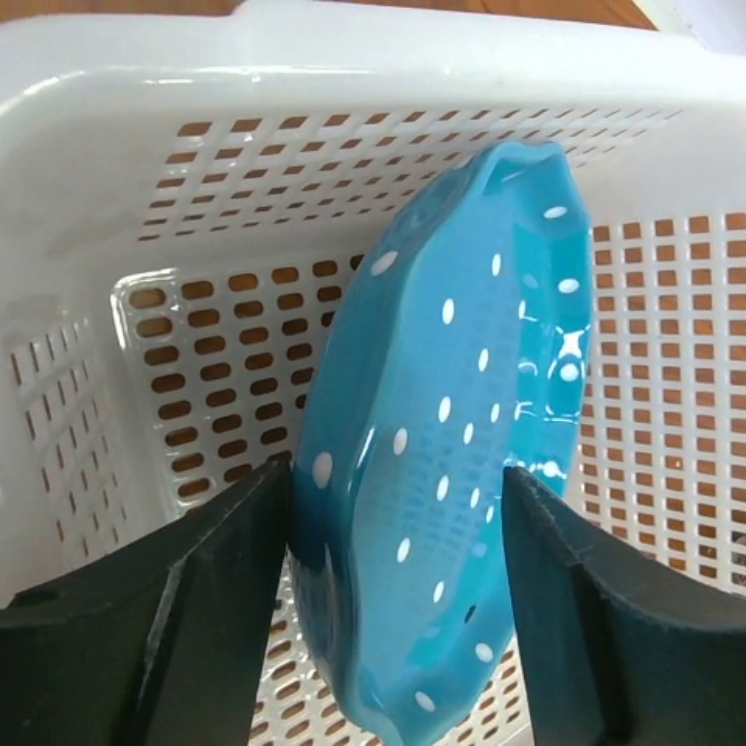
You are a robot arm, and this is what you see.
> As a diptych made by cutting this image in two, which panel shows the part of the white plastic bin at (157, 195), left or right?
left
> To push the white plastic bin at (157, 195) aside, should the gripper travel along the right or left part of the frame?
left
